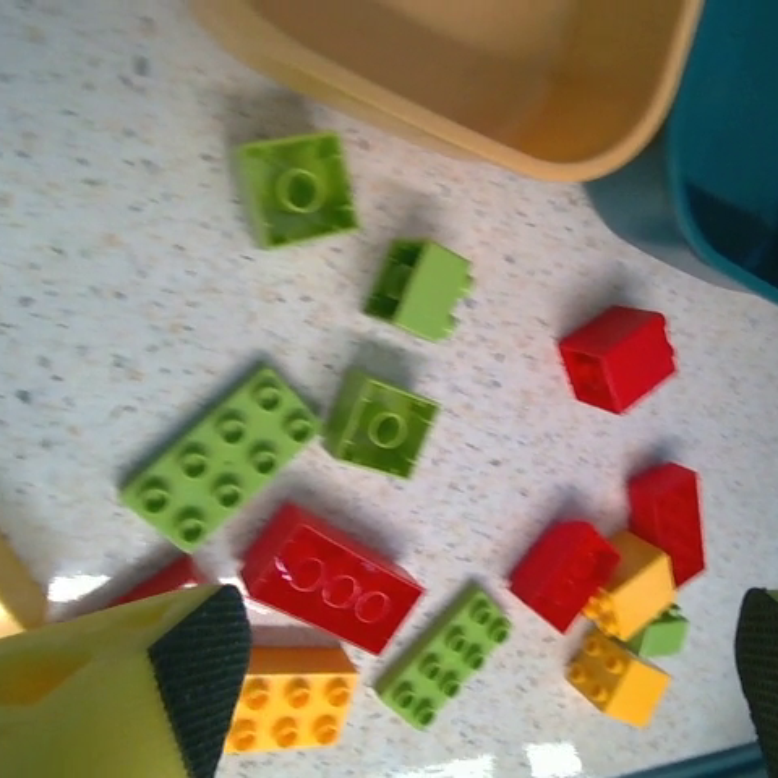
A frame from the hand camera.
the green lego at <427, 676> estimated length ... 0.062 m
